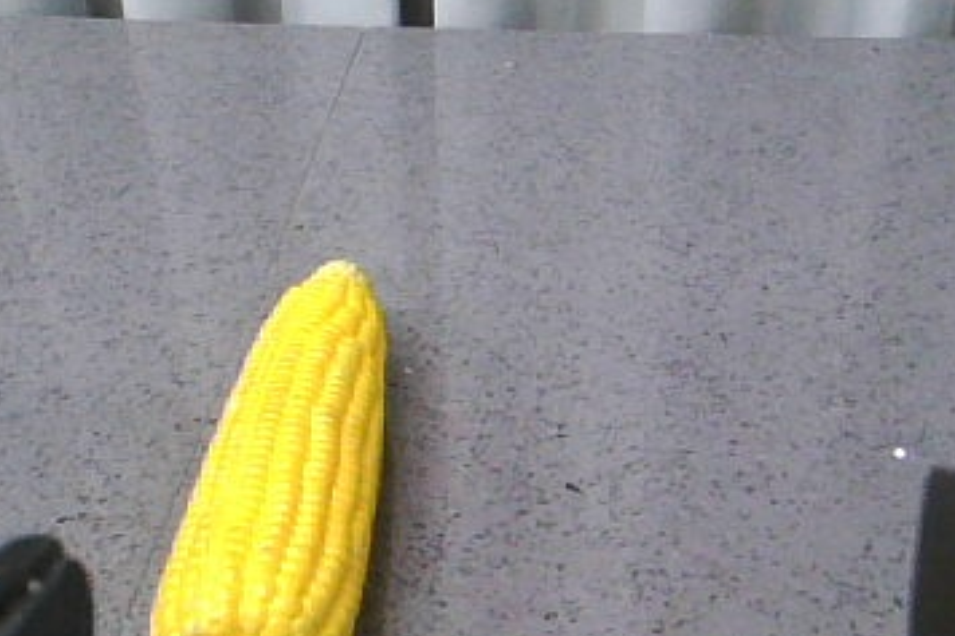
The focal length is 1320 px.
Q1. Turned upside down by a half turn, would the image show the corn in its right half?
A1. Yes.

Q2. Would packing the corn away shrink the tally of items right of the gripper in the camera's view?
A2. No.

